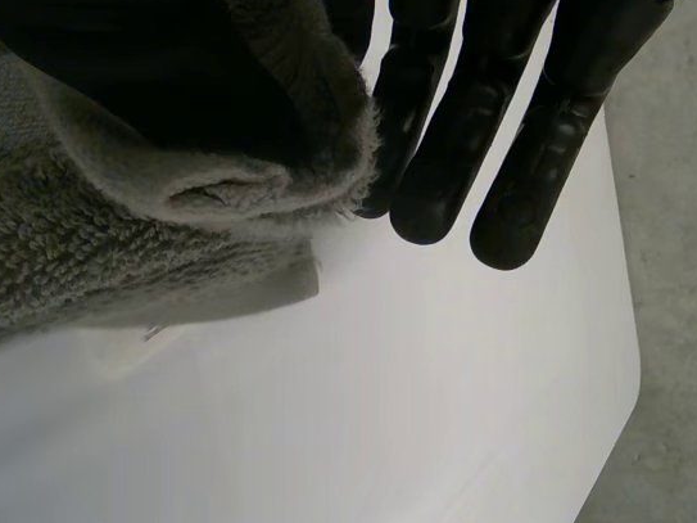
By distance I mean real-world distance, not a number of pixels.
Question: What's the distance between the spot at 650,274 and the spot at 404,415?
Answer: 0.420 metres

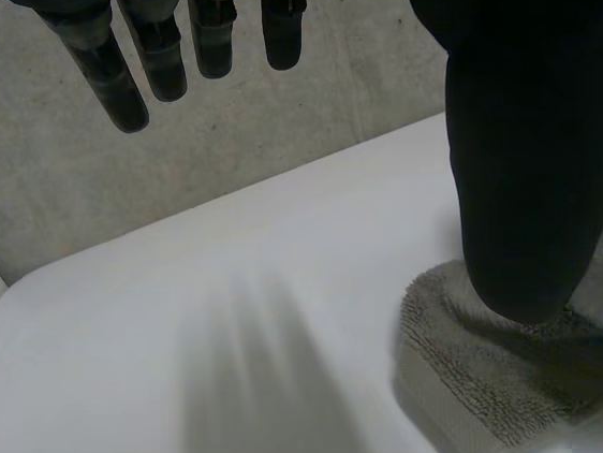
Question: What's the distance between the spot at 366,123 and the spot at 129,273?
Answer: 0.409 metres

